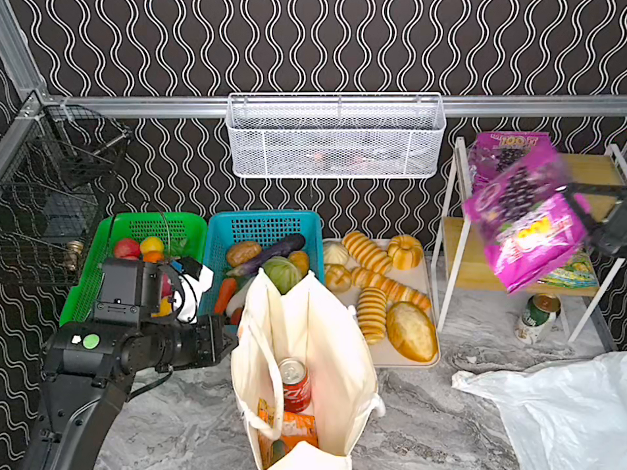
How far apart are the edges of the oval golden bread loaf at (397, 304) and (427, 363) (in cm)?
14.1
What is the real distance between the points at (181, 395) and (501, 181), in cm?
70.7
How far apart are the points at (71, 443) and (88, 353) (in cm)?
8.4
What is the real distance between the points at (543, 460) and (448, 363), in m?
0.254
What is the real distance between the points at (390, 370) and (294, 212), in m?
0.444
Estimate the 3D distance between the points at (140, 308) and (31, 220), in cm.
57.8
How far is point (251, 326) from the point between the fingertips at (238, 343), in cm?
3.7
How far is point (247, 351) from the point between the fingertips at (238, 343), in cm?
3.9
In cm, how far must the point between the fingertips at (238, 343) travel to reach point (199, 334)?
10.2
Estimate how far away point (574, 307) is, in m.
1.126
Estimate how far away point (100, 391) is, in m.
0.456
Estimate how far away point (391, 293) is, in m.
1.114
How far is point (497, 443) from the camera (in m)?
0.924
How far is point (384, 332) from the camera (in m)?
1.052
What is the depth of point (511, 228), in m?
0.592
